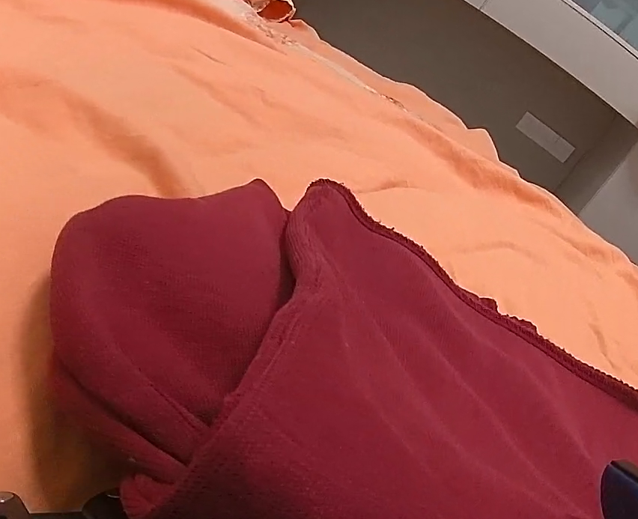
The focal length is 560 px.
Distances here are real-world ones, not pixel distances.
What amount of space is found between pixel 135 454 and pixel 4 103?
0.179 m

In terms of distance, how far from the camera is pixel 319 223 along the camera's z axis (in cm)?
20.7

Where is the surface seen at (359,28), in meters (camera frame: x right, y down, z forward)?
(0.129, -0.926, 2.120)

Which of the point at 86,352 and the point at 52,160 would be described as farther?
the point at 52,160

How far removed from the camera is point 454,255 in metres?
0.364

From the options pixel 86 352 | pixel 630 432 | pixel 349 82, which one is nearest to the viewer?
pixel 86 352

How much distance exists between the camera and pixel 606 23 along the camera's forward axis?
206.1cm

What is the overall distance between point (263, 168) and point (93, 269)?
223 mm

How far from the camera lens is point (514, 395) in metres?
0.191

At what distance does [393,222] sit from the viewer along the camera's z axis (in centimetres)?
37.0

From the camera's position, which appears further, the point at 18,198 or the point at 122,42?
the point at 122,42

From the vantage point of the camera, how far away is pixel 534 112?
79.95 inches

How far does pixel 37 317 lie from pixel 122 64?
9.36 inches

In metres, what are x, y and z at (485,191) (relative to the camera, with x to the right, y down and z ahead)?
(0.160, -0.069, 0.533)

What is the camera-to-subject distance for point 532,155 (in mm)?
2089

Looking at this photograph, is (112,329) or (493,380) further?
(493,380)

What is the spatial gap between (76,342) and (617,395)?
0.294 m

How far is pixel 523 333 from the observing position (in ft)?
0.923

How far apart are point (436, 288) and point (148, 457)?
0.152m

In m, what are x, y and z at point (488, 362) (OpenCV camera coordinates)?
(0.062, 0.038, 0.199)

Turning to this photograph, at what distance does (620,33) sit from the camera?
2059 mm

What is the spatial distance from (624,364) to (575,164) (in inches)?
74.53

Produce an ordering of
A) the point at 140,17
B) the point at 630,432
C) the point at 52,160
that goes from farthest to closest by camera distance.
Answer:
the point at 140,17, the point at 630,432, the point at 52,160
